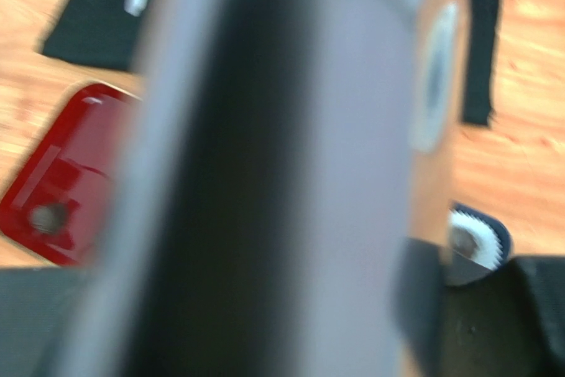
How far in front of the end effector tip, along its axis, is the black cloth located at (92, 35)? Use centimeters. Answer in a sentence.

Along the gripper's pointing direction, the black cloth located at (92, 35) lies ahead of the fingertips by 28.1 centimeters.

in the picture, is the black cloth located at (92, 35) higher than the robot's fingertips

Yes.

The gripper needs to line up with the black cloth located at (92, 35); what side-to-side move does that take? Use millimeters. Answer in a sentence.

The lateral move that lines the hand up with the black cloth located at (92, 35) is 243 millimeters left.

